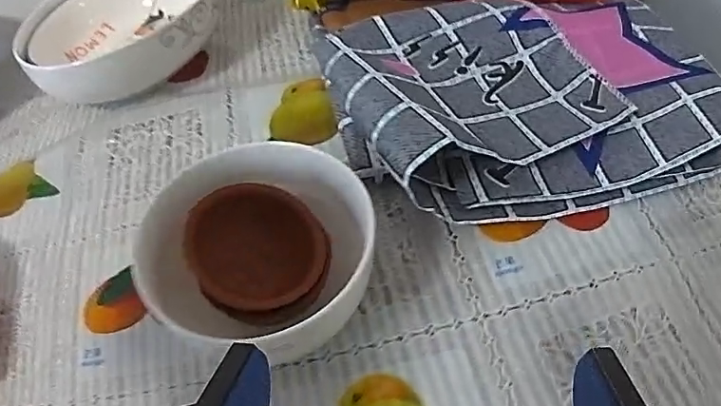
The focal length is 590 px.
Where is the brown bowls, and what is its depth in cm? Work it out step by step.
Pixel: (259, 248)
Edges: (184, 243), (329, 264)
Span in pixels = sqrt((329 - 184)^2 + (264 - 243)^2) = 147 px
Physical span ≈ 7.2 cm
Depth = focal length * physical span / span in pixels = 590 * 7.2 / 147 = 28.9 cm
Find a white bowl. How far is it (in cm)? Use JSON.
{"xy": [350, 215], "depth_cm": 29.4}
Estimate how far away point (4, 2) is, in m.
0.48
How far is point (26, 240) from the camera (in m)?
0.34
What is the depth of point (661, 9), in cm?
60.9
